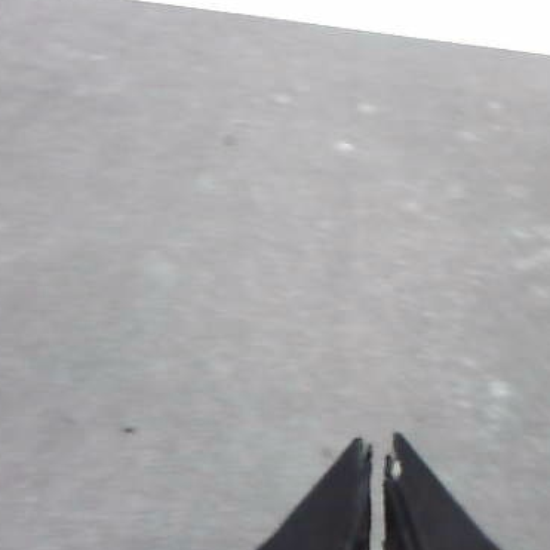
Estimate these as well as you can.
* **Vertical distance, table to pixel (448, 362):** 0.0 cm
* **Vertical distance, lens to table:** 20.4 cm
